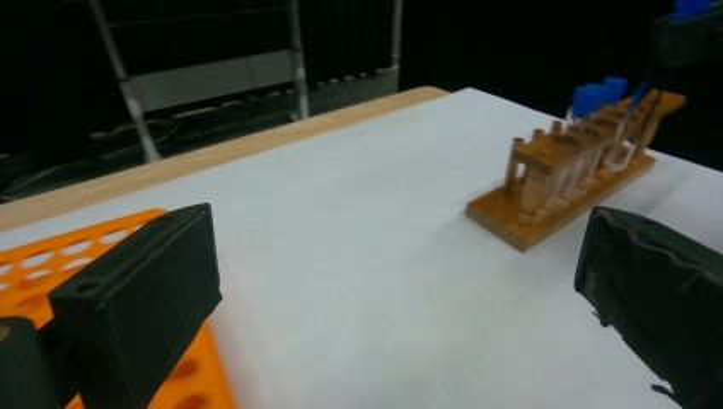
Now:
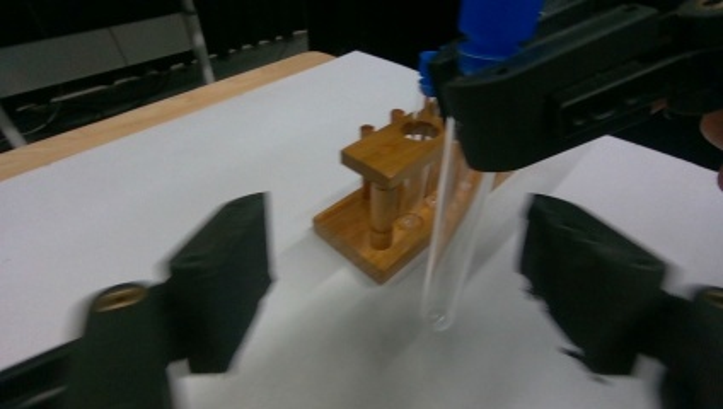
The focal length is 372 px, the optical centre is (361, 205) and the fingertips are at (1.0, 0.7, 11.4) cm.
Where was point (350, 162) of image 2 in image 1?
[519, 157]
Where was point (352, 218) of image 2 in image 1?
[497, 206]
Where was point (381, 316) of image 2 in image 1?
[525, 271]
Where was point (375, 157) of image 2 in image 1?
[540, 155]
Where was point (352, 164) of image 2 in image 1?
[521, 158]
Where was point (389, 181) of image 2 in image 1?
[551, 170]
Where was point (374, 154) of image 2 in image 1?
[538, 153]
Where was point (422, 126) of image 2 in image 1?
[566, 140]
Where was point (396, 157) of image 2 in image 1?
[554, 156]
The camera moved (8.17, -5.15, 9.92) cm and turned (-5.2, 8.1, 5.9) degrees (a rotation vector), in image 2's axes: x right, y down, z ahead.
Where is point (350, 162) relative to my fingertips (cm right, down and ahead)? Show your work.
Same point in image 1: (519, 157)
Lens distortion: small
Corrected for the turn = (519, 157) rotated by (5.2, -8.1, -5.9) degrees = (455, 112)
Parallax in x = 455 - 350 = 105 px
Pixels from centre = 455 - 361 = 94 px
Depth = (focal length * move right - pixels from centre * move ahead) / parallax = (372 * 8.17 - 94 * 9.92) / 105 = (3039.24 - 932.48) / 105 = 2106.76 / 105 = 20.1 cm
Right of the camera = (x - centre x) * depth / focal length = (350 - 361) * 20.1 / 372 = -0.6 cm
Down from the camera = (y - centre y) * depth / focal length = (162 - 205) * 20.1 / 372 = -2.3 cm
Offset = (right, down, depth) - fingertips = (-0.6, -2.3, 20.1) - (1.0, 0.7, 11.4) = (-1.6, -3.0, 8.7) cm
Would closing now pinch that exact spot? no
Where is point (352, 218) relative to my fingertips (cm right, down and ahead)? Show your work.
Same point in image 1: (497, 206)
Lens distortion: small
Corrected for the turn = (497, 206) rotated by (5.2, -8.1, -5.9) degrees = (438, 162)
Parallax in x = 438 - 352 = 86 px
Pixels from centre = 438 - 361 = 77 px
Depth = (focal length * move right - pixels from centre * move ahead) / parallax = (372 * 8.17 - 77 * 9.92) / 86 = (3039.24 - 763.84) / 86 = 2275.4 / 86 = 26.5 cm
Right of the camera = (x - centre x) * depth / focal length = (352 - 361) * 26.5 / 372 = -0.6 cm
Down from the camera = (y - centre y) * depth / focal length = (218 - 205) * 26.5 / 372 = 0.9 cm
Offset = (right, down, depth) - fingertips = (-0.6, 0.9, 26.5) - (1.0, 0.7, 11.4) = (-1.6, 0.2, 15.1) cm
Would closing now pinch that exact spot? no
